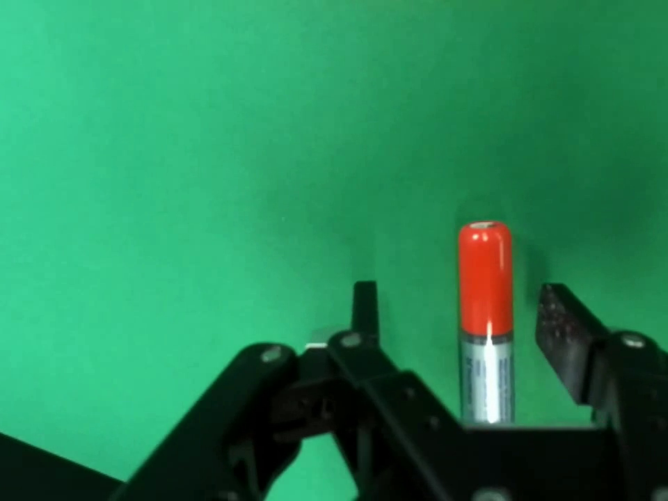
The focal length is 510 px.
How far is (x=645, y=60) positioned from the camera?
0.152 metres

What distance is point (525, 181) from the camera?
16.6 cm

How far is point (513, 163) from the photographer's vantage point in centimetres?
16.5

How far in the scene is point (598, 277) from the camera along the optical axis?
0.564 feet

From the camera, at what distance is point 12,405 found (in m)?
0.213

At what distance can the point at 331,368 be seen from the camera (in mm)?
120

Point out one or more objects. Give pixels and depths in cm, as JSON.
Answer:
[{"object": "orange marker", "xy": [486, 285], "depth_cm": 16.6}]

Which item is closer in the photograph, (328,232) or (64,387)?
(328,232)

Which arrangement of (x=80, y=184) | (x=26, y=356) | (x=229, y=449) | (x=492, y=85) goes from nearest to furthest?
(x=229, y=449) → (x=492, y=85) → (x=80, y=184) → (x=26, y=356)

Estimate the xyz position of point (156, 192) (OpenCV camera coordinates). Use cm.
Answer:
(-6.1, -2.0, 18.2)

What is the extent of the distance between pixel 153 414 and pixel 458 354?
0.122 metres

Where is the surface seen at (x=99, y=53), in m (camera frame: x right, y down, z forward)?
(-0.076, -0.064, 0.172)

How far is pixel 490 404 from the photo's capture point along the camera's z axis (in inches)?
6.84

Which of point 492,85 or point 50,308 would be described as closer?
point 492,85

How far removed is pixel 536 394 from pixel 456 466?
0.420 ft

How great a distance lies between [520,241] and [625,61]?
6.5 centimetres

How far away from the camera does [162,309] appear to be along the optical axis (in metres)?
0.194

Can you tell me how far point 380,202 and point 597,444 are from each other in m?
0.105
